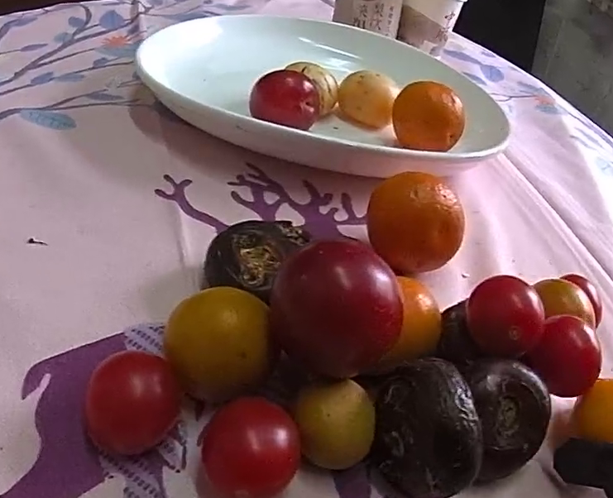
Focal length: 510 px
point x=504, y=229 depth from viewpoint: 287 millimeters
distance to point x=582, y=173 minus distance to point x=383, y=331: 235 millimeters
closer: point x=556, y=330 or point x=335, y=113: point x=556, y=330
camera range to point x=410, y=346: 168 millimeters
